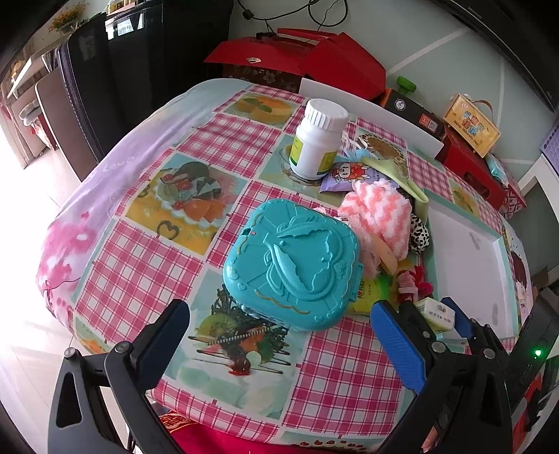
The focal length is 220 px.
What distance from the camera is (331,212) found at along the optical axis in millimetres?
259

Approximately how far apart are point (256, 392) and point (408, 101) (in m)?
0.617

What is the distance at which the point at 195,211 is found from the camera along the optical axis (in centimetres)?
22.8

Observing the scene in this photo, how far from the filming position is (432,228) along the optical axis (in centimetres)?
27.8

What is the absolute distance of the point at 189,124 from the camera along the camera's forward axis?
29.9 centimetres

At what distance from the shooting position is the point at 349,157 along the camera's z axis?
1.012ft

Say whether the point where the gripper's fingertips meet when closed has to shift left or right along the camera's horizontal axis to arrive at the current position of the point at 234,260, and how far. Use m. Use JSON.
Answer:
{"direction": "left", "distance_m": 0.026}

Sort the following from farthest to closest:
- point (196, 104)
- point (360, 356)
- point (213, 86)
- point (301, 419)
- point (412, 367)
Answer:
point (213, 86), point (196, 104), point (360, 356), point (301, 419), point (412, 367)

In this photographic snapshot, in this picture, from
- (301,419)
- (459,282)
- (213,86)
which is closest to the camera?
(301,419)

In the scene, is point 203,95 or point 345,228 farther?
point 203,95

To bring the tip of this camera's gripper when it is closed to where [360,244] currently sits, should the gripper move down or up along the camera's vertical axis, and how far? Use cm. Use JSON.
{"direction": "up", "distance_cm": 3.1}

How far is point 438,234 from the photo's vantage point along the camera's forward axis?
0.903 feet

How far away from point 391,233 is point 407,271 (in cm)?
5.4

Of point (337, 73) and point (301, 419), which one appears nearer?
point (301, 419)

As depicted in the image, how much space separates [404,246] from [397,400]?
17.2 centimetres

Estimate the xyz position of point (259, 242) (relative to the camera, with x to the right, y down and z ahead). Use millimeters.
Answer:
(-12, 1, 133)

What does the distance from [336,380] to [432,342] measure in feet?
0.455

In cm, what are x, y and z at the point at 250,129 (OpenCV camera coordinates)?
(-4.6, -18.1, 31.7)

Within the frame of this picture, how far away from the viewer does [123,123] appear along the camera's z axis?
0.448 meters

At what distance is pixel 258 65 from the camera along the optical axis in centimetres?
43.1

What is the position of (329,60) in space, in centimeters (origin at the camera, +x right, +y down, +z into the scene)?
(12.0, -42.7, 36.5)

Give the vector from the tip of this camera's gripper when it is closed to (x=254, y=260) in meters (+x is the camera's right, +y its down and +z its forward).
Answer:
(-0.014, -0.023, -0.003)

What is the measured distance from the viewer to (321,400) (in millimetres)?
154

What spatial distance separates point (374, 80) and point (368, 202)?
41.3 cm

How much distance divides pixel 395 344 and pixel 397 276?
0.596 ft

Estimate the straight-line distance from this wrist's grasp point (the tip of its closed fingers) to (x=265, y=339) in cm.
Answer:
7.7

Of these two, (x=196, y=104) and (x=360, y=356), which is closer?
(x=360, y=356)
